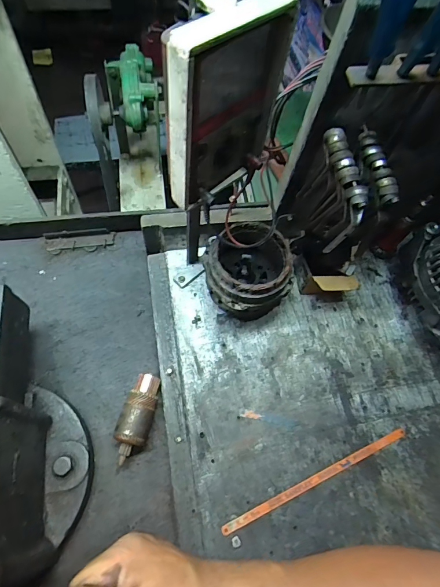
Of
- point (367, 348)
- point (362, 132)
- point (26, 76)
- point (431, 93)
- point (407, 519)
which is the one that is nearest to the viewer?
point (431, 93)

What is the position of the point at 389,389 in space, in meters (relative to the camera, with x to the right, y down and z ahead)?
(0.276, 0.156, 0.582)

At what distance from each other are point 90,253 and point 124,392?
271 millimetres

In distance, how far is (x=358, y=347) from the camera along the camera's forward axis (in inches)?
23.90

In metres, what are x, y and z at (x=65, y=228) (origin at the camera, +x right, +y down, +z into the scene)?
(-0.287, -0.120, 0.663)

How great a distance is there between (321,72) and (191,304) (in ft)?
1.24

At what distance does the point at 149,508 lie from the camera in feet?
1.64

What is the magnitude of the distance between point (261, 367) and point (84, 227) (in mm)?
412

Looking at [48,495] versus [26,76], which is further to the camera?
[26,76]

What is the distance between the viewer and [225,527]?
1.565ft

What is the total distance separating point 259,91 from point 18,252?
52.4 cm

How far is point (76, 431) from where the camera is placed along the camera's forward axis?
1.672 feet

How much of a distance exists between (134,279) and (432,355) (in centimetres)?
54.4

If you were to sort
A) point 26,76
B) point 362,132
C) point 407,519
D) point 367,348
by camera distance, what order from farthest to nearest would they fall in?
point 26,76, point 367,348, point 407,519, point 362,132

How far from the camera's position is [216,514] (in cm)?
48.4

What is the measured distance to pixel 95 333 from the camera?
611mm

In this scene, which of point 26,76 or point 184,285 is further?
point 26,76

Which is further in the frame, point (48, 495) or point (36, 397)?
point (36, 397)

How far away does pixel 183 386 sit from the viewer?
1.824ft

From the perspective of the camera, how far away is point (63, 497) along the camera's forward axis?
0.47 meters

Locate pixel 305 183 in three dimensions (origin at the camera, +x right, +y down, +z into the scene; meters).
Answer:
(0.128, -0.166, 0.536)

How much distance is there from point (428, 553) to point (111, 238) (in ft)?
2.08

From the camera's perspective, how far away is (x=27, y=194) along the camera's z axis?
731 mm
